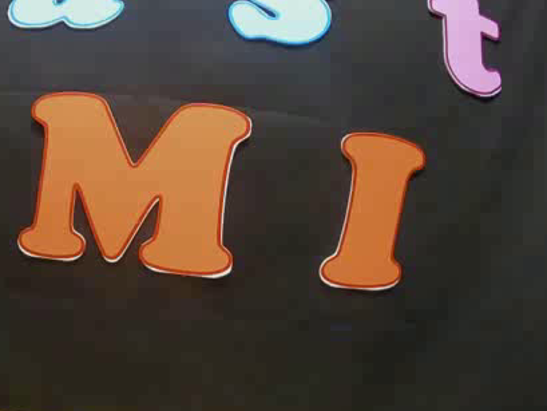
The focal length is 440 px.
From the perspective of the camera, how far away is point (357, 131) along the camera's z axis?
2.302ft

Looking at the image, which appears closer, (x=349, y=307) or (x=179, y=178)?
(x=179, y=178)

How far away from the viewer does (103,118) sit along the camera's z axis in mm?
588

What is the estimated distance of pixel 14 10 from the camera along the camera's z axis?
54.9 cm

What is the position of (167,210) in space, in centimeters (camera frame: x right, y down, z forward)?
(-15.6, 0.8, 62.2)

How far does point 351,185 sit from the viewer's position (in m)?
0.70

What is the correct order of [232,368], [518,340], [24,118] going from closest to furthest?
[24,118], [232,368], [518,340]

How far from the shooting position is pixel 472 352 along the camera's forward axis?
29.63 inches

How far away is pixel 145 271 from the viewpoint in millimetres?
623

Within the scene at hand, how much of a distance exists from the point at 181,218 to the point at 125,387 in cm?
34.2

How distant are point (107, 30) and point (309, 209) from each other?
1.506 ft

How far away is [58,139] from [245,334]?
18.07 inches

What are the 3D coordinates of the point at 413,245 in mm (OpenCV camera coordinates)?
(256, 76, 743)

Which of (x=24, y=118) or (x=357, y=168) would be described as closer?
(x=24, y=118)

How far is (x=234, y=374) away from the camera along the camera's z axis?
2.217 feet

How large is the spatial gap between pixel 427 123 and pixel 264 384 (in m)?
0.60

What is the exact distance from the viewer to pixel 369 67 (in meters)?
0.71

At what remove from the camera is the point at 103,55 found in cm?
59.0

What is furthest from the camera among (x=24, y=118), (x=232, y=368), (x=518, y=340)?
(x=518, y=340)

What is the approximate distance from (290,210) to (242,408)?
1.338 ft

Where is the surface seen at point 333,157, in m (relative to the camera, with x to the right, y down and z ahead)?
(0.099, -0.090, 0.691)

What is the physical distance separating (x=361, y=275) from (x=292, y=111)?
1.072 ft
